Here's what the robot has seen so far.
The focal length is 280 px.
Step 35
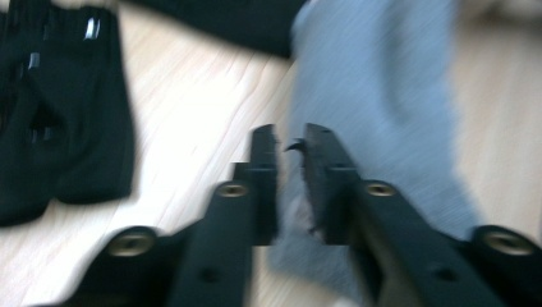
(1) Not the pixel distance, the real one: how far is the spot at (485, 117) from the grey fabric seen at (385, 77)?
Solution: 11cm
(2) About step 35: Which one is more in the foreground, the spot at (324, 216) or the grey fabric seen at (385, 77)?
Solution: the spot at (324, 216)
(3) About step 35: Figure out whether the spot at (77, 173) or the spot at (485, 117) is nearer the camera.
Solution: the spot at (77, 173)
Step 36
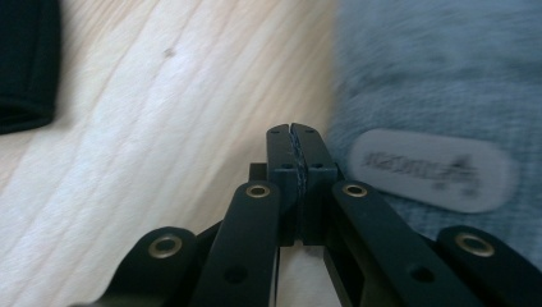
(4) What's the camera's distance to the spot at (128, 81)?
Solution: 11cm
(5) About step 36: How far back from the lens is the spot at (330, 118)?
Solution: 12cm
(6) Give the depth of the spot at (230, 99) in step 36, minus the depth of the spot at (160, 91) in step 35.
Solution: -10cm
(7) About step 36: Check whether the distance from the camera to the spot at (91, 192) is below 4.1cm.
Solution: nope
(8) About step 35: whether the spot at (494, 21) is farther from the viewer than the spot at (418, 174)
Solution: yep
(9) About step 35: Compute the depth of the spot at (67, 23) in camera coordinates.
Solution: 22cm
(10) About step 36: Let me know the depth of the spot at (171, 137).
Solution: 11cm
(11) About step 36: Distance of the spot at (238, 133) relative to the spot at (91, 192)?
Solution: 6cm
